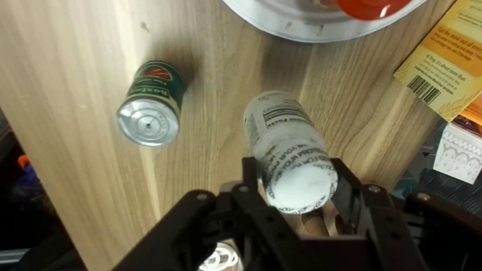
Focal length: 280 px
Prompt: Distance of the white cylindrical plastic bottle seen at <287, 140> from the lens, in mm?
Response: 154 mm.

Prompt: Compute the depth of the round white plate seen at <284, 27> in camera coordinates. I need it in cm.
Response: 21.3 cm.

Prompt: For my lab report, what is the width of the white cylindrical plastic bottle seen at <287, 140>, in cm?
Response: 4.2 cm.

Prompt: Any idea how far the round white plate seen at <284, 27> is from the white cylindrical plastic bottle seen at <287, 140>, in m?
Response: 0.105 m.

